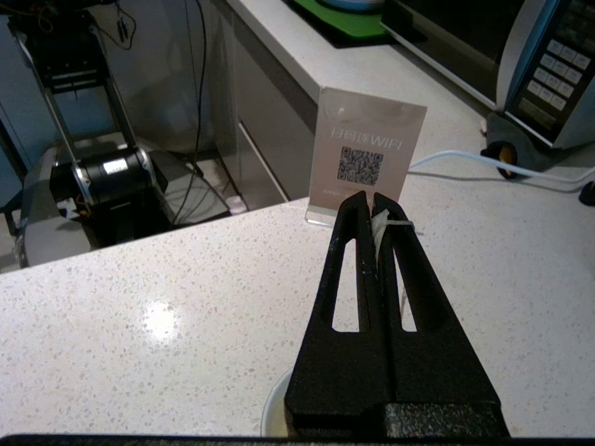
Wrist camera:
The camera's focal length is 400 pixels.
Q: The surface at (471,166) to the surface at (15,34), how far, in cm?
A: 98.1 cm
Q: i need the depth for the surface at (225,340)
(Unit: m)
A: 0.357 m, roughly.
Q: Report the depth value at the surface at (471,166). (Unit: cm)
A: It's 55.0 cm away.
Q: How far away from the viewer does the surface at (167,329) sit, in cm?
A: Estimated at 36.1 cm.
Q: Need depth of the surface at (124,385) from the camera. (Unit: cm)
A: About 32.7 cm.
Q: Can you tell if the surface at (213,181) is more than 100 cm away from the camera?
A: yes
